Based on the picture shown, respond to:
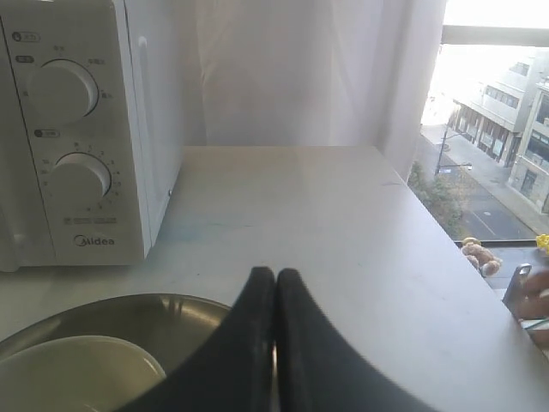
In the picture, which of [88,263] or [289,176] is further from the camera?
[289,176]

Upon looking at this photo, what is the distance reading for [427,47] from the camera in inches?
27.48

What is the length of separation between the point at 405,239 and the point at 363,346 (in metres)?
0.180

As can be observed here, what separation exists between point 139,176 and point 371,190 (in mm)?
340

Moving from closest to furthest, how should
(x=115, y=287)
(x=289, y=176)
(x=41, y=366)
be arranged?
(x=41, y=366) < (x=115, y=287) < (x=289, y=176)

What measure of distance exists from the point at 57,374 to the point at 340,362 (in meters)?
0.247

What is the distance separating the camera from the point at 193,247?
0.455 meters

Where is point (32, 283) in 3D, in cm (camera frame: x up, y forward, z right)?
(-8.7, 39.2, -22.1)

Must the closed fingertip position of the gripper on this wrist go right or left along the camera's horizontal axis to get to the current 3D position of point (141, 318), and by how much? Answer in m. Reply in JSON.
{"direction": "left", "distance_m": 0.103}

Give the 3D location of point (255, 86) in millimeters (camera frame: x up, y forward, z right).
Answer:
(178, 735, -31)

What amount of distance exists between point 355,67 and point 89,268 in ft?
1.753

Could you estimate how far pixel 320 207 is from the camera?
54.8 cm

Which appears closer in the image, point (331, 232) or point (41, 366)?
point (41, 366)

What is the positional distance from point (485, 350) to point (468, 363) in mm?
23

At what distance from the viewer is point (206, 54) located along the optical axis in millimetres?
704

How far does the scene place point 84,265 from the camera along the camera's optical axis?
16.43 inches

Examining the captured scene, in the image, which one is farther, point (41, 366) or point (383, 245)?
point (383, 245)

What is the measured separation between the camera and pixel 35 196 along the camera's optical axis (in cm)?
36.3

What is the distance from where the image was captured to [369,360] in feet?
1.060

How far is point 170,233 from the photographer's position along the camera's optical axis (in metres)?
0.478

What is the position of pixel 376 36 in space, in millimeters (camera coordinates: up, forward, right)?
(254, 710, 172)

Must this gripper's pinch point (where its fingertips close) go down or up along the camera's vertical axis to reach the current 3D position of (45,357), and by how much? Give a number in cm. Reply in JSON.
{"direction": "down", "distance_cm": 7.0}

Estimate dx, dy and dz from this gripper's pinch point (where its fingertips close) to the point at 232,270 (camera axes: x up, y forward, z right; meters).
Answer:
(-0.050, 0.300, -0.040)

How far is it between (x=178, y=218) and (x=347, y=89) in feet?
1.321

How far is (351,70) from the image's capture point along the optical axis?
73.5 centimetres

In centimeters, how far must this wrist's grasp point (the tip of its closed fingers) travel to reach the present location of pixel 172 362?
22.2

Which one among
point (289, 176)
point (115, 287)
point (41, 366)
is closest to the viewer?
point (41, 366)
